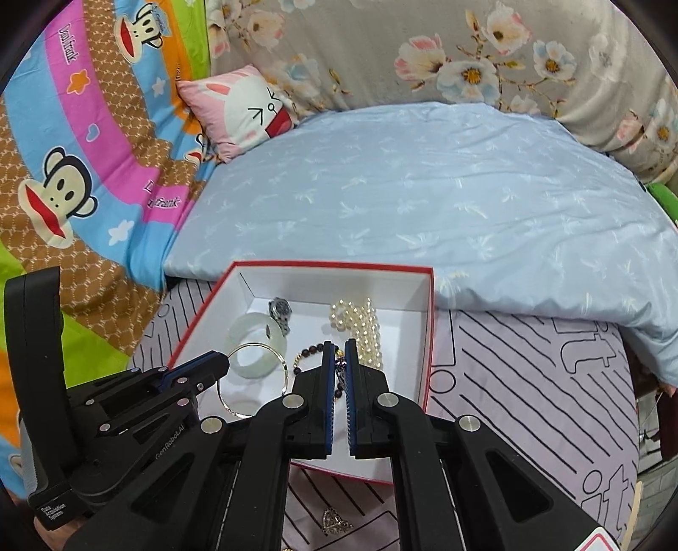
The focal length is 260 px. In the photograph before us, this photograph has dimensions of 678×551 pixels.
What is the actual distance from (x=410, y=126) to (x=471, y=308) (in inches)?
24.59

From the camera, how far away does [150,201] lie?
452 mm

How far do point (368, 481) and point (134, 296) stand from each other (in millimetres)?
495

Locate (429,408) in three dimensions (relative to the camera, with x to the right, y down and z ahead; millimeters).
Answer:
(79, 108, 204)

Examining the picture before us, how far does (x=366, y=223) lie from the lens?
1.140 feet

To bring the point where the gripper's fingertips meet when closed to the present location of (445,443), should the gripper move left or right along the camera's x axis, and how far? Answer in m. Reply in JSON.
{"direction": "right", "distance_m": 0.030}

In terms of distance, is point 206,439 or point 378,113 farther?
point 378,113

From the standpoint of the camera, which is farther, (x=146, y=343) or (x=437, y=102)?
(x=437, y=102)

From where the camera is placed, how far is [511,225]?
0.966 ft

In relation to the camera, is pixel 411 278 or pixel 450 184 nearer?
pixel 411 278

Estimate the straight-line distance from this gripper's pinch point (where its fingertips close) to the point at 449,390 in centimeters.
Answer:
13.9

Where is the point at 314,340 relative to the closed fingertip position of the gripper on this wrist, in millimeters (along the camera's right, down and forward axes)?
(-29, 23, 148)

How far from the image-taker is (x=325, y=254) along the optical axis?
320 mm

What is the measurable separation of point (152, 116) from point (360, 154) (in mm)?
592

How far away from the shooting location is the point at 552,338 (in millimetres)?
210

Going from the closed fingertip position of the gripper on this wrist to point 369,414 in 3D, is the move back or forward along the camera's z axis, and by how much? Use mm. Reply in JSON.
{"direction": "back", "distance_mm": 54}

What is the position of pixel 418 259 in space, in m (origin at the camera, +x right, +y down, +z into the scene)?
(0.088, -0.029, 0.284)

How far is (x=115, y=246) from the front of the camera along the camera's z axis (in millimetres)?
361

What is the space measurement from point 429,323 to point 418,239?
0.427ft

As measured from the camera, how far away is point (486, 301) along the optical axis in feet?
0.779

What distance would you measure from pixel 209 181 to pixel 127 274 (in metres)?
0.361

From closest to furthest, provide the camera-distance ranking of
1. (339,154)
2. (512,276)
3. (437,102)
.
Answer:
(512,276) < (339,154) < (437,102)

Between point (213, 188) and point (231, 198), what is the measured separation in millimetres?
130

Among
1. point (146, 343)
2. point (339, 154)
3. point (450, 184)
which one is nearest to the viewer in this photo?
point (146, 343)

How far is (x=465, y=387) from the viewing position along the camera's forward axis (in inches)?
8.16

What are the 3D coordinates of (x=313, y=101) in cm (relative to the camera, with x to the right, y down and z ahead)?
(-10.2, -70.4, 82.4)

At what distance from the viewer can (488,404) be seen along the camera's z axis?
7.46 inches
